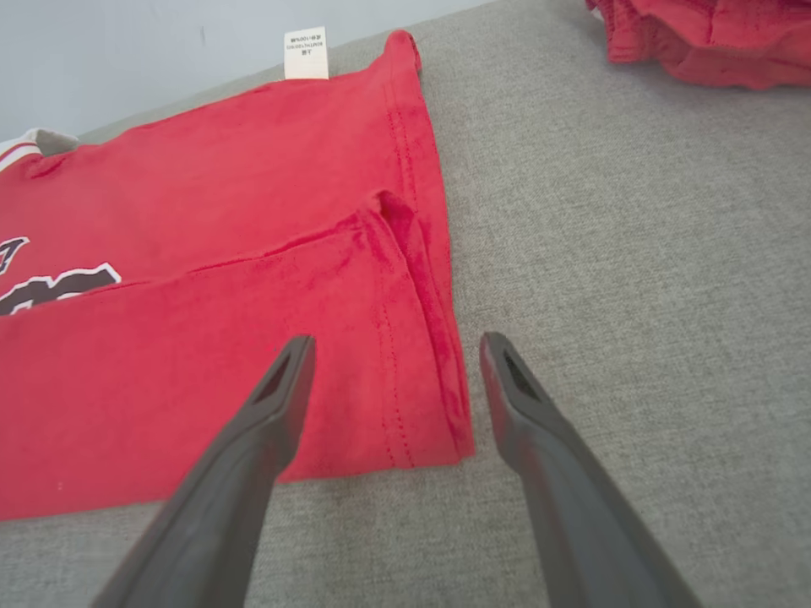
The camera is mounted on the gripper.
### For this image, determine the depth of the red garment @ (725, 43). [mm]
147 millimetres

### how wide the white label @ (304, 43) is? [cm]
2.5 centimetres

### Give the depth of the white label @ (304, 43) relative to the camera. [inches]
9.6 inches

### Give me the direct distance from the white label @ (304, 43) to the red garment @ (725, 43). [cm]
21.2 centimetres

